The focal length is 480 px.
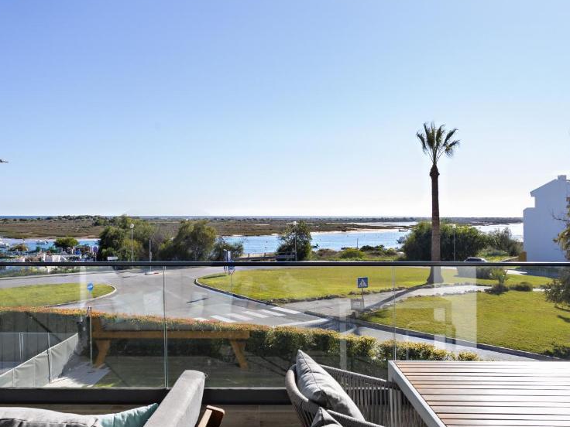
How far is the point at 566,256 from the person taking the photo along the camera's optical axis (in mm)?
19287

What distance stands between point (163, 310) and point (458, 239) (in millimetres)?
31244

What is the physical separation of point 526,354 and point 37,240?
5014cm

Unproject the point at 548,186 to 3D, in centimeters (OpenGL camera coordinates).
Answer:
(1910, 199, -3334)

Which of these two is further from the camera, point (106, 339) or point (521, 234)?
point (521, 234)

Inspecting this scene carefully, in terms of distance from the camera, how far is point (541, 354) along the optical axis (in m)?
3.52

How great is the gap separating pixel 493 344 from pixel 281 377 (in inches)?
66.4

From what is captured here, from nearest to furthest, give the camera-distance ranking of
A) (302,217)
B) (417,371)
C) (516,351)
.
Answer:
1. (417,371)
2. (516,351)
3. (302,217)

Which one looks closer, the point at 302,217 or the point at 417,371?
the point at 417,371

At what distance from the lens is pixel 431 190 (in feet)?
85.2

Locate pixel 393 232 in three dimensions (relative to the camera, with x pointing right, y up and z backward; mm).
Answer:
(8579, -1521, -37252)

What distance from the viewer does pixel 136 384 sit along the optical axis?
3.74 meters

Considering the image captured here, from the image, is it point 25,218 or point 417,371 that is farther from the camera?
point 25,218

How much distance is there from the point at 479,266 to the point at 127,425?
3032 mm

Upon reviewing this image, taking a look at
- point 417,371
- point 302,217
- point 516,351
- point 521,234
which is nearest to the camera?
point 417,371

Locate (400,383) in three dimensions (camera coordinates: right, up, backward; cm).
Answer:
(55, -81, -222)

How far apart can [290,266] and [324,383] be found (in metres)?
1.85

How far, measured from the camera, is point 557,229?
3249 centimetres

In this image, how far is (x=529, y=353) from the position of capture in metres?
3.53

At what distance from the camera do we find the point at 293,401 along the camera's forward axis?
1849mm

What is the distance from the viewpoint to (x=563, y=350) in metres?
3.53

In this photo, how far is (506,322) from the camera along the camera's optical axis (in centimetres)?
372

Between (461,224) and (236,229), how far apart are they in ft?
72.0
